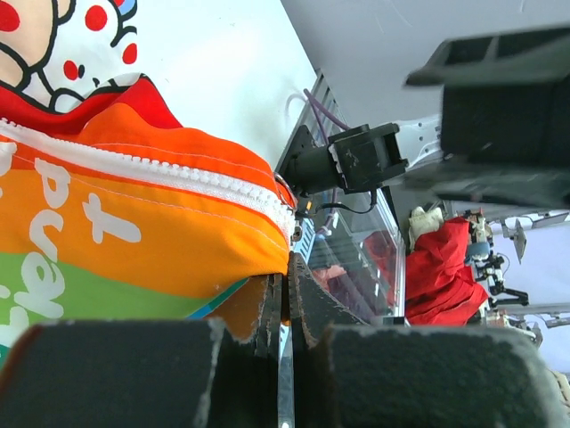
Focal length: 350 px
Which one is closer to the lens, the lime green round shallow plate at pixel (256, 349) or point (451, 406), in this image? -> No lime green round shallow plate in view.
How far back from the lens is point (161, 300) (millimetres)? No need to be exact. -> 121
What depth does the camera see point (218, 201) at (millimetres)? No need to be exact. -> 114
